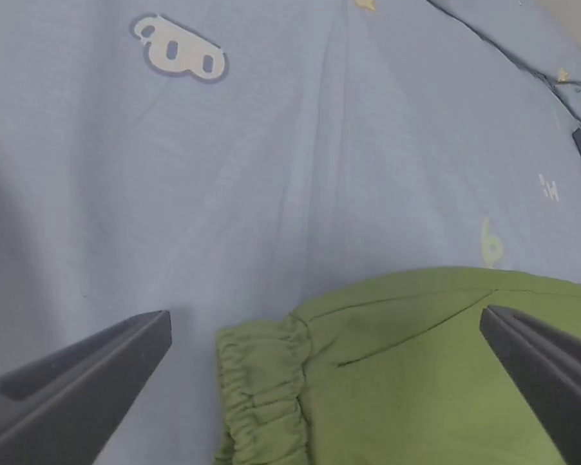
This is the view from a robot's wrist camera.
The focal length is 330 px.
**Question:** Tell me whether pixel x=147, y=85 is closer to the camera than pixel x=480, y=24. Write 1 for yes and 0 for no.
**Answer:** 1

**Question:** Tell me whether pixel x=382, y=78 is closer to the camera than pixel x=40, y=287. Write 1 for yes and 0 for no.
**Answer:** 0

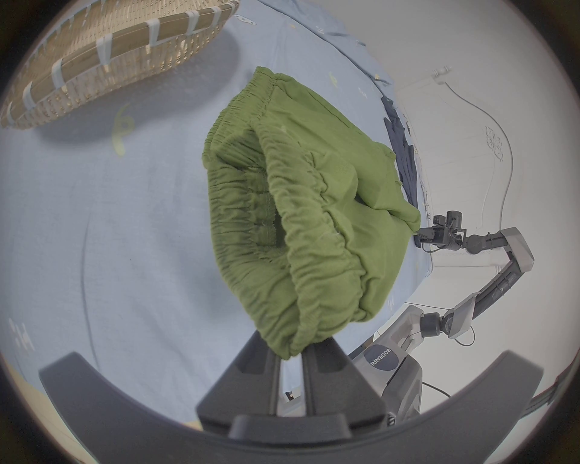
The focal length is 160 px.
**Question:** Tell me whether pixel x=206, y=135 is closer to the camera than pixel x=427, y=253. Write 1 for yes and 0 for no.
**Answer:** 1

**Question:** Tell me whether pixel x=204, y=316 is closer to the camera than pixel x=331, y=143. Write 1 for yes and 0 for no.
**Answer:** 1

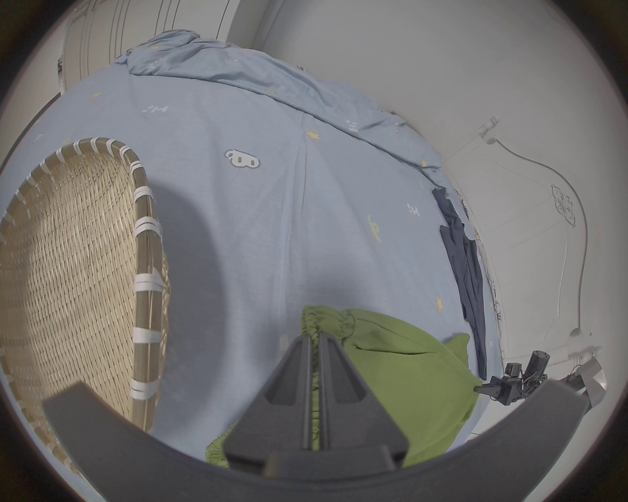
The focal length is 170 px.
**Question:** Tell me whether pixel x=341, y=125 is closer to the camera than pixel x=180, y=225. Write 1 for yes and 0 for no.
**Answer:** 0

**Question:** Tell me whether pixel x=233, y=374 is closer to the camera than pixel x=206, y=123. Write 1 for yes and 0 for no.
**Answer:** 1

